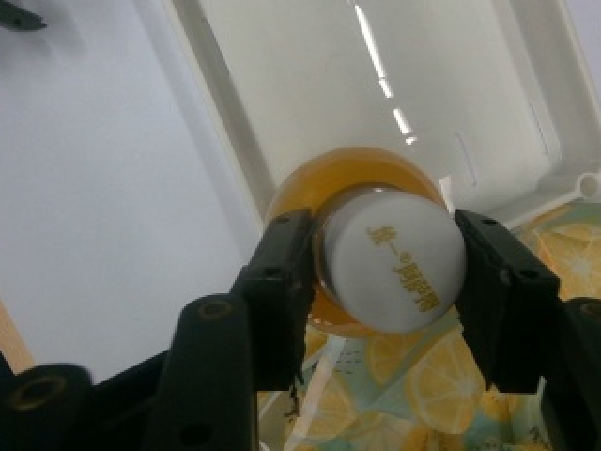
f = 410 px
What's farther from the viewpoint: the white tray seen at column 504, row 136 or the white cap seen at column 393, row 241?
the white tray
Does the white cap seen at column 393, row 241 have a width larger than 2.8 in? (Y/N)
N
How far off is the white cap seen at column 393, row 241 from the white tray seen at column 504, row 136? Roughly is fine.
approximately 8 in
